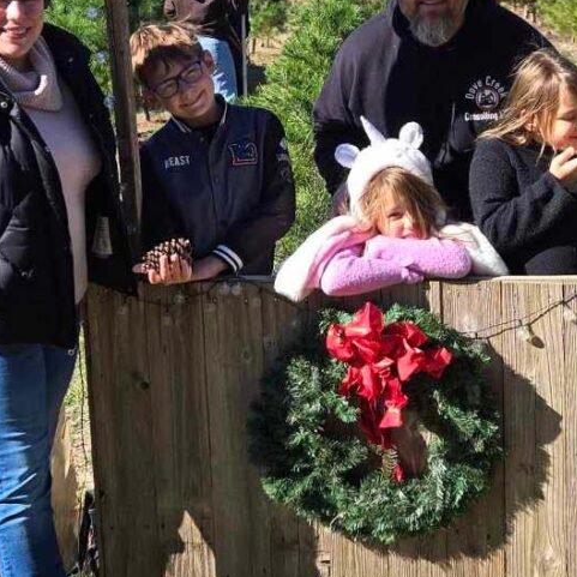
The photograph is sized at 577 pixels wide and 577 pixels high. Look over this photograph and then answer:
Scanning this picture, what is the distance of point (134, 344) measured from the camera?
10.4 feet

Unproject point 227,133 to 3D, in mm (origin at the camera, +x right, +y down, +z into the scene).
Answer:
(-165, -420, 3086)

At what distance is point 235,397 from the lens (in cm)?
313

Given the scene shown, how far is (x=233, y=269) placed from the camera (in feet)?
10.2

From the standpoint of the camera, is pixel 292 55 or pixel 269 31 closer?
pixel 292 55

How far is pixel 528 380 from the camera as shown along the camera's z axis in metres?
2.94

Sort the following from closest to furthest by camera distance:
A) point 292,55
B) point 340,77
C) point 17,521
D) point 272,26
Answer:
point 17,521, point 340,77, point 292,55, point 272,26

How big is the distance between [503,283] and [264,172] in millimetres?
732

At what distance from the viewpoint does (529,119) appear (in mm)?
2896

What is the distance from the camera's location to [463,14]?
314 cm

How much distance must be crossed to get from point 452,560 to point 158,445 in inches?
33.8

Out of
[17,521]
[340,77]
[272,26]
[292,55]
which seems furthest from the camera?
[272,26]

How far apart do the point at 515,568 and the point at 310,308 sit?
34.6 inches

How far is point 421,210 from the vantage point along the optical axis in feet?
9.61

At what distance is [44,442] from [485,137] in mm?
1356

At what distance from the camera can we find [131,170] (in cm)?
306

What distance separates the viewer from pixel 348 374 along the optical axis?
2.92 m

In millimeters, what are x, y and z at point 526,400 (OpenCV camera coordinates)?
(617, 289, 2946)

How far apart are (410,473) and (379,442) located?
0.14 meters

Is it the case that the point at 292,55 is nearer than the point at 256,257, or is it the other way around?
the point at 256,257

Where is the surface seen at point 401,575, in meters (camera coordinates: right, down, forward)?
(0.31, 0.77, 3.13)

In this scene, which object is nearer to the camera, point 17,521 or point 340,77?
point 17,521

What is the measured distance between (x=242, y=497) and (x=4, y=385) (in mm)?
784
